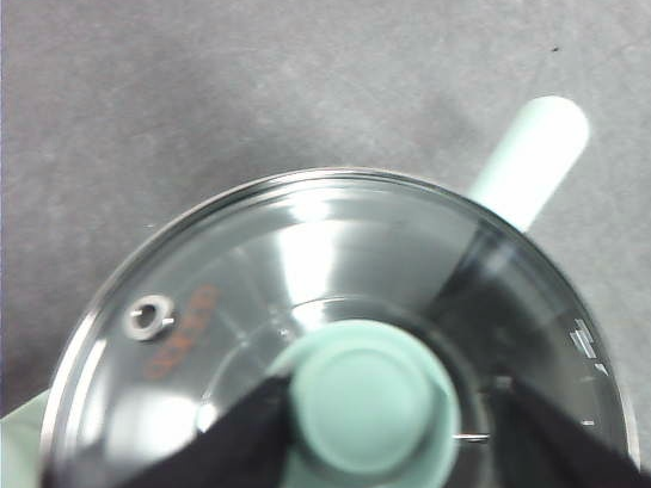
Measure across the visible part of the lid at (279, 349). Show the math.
True size ≈ 15.4 cm
Edges: (70, 342), (607, 360)
Size in the image = √((607 - 70)² + (360 - 342)²) = 537 px
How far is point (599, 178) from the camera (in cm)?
36.2
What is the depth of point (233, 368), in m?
0.179
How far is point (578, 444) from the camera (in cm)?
8.5
